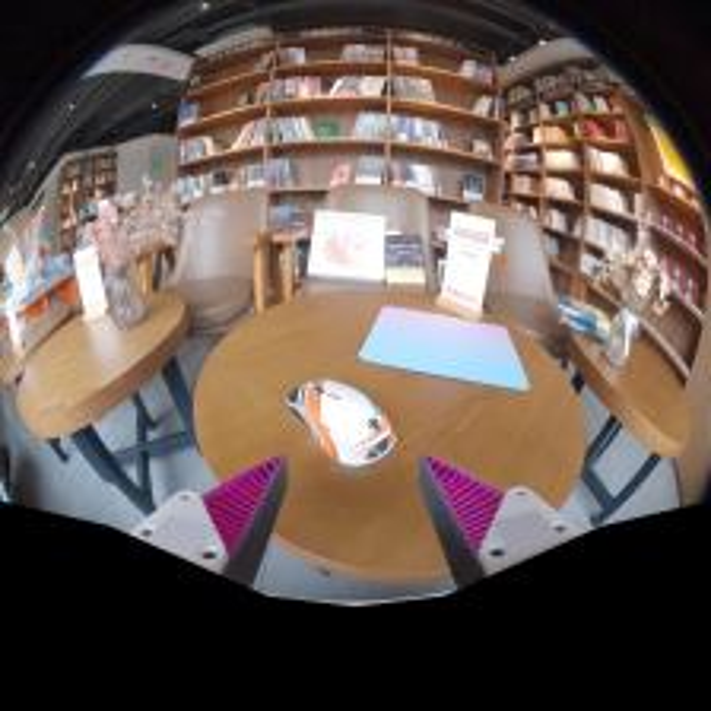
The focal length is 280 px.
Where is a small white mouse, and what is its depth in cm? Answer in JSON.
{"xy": [347, 423], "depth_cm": 25.1}
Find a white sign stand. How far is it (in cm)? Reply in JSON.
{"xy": [471, 249], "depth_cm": 50.0}
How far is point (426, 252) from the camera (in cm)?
104.5
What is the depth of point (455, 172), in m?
1.765
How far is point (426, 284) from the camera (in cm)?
102.5
